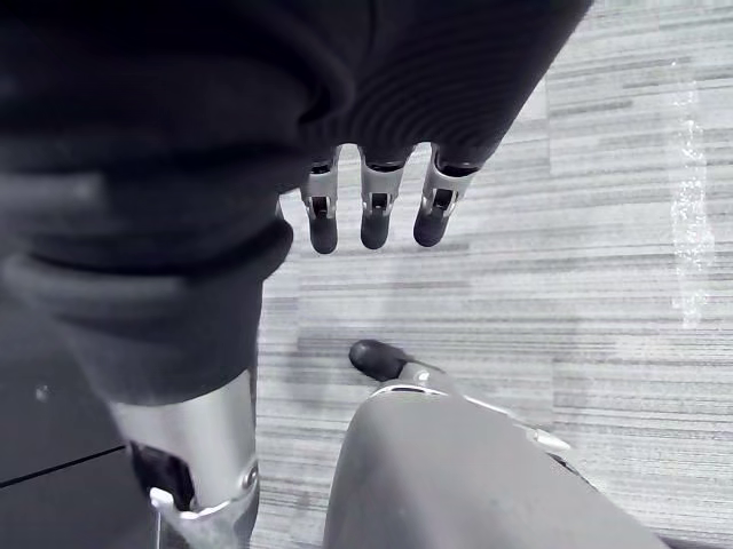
[request] What distance is there between the surface at [567, 227] and the surface at [315, 294] in centimetres? Return JSON.
[reply] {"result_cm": 46.5}
[request] How far is the surface at [388, 517] beyond the surface at [198, 366] as seen from the camera in centimetres? Return JSON.
[reply] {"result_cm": 4.4}
[request] distance from camera to the surface at [530, 289] in centimetres? Return JSON.
[reply] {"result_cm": 58.7}
[request] The surface at [315, 294] is how far from the camera in centimetres? Return JSON.
[reply] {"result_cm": 68.7}
[request] What depth would a depth sensor at the camera report for the surface at [567, 227] in centimetres? Return JSON.
[reply] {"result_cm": 58.0}
[request] How far into the scene is the surface at [623, 476], counting from the camera in centimetres? Return JSON.
[reply] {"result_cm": 53.4}
